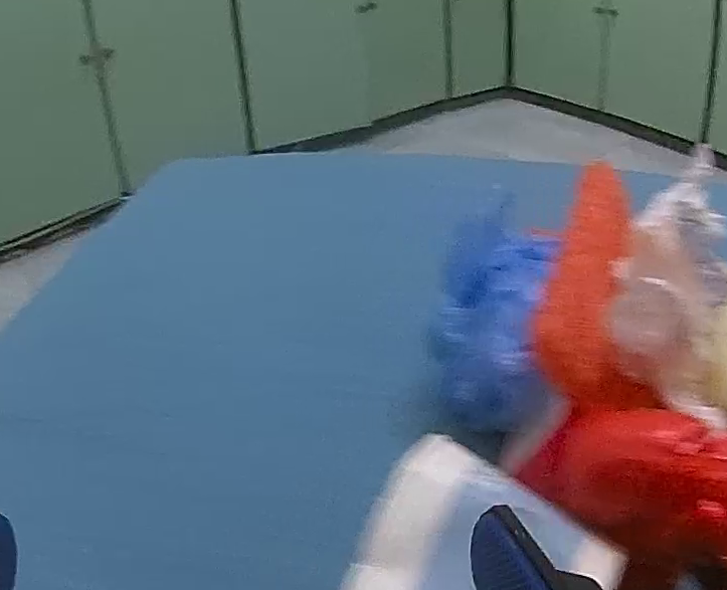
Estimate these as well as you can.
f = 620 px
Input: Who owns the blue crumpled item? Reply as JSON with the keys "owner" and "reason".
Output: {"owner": null, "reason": "The photo doesn't show who owns it."}
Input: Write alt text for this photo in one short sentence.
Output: A blurry view of colourful, crumpled bag-like items at the right side of a blue surface, with green panels behind.
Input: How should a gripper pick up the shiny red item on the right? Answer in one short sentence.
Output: It looks soft and bag-like, so pinch a loose part gently and lift it slowly to avoid tearing it.
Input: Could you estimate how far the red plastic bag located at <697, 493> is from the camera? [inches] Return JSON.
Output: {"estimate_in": 5.6}
